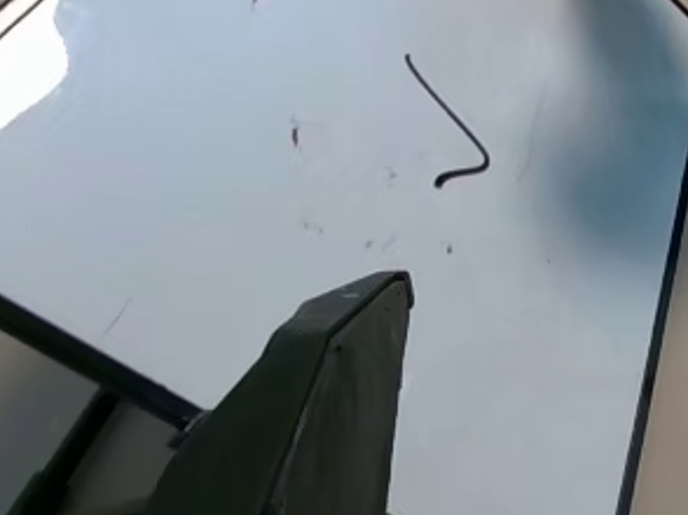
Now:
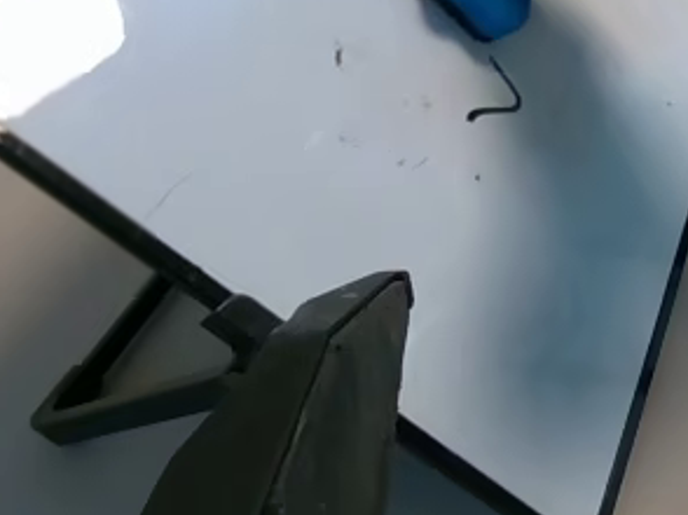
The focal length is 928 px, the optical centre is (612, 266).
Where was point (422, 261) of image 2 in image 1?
hidden
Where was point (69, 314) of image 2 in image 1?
[27, 418]
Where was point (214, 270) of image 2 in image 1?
[178, 383]
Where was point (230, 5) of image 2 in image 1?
[176, 92]
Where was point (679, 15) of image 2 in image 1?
[643, 48]
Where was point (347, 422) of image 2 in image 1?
on the gripper
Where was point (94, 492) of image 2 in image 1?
out of view
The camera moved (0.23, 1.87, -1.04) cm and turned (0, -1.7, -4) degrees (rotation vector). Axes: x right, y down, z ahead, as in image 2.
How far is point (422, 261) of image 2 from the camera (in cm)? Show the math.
Match in image 1: hidden, so can't triangulate
Estimated depth ≈ 26.3 cm
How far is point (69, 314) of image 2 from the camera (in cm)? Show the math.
Match in image 1: (27, 418)
Lens distortion: too large to triangulate
Estimated depth ≈ 29.4 cm
